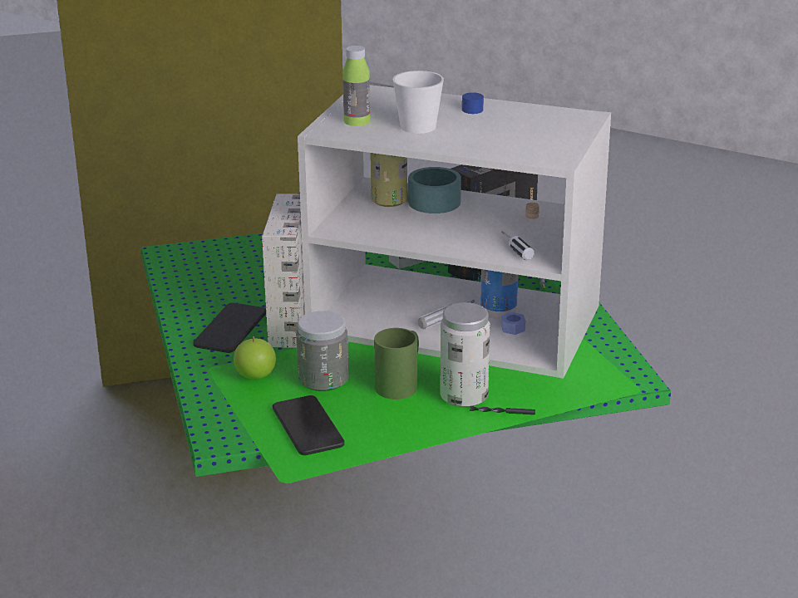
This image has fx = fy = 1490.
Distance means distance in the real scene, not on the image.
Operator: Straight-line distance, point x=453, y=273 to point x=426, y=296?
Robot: That's roughly 0.12 meters.
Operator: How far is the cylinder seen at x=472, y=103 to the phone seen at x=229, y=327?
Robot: Just about 0.57 meters.
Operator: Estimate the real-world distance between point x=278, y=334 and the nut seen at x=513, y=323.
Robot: It's about 0.40 meters.
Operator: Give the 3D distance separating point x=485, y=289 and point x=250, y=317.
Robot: It's about 0.41 meters.
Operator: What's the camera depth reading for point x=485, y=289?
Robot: Its depth is about 2.58 meters.
